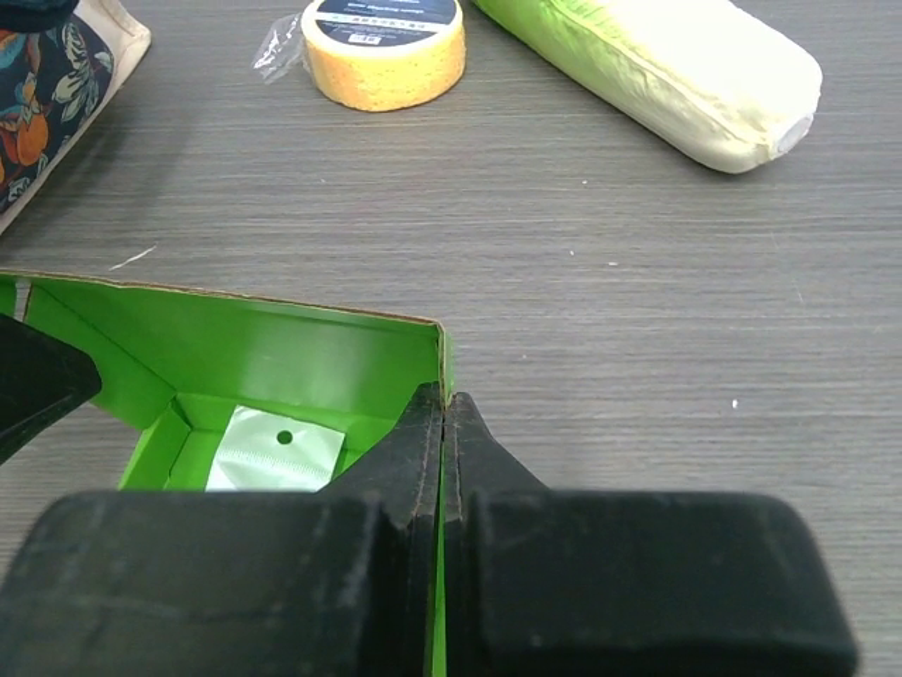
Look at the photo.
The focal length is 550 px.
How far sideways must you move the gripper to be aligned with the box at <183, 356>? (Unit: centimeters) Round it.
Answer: left by 9
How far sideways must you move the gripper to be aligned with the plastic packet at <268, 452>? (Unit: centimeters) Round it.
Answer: left by 7
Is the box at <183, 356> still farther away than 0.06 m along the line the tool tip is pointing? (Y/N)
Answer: N.
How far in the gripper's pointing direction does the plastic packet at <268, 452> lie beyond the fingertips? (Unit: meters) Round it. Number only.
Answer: 0.02
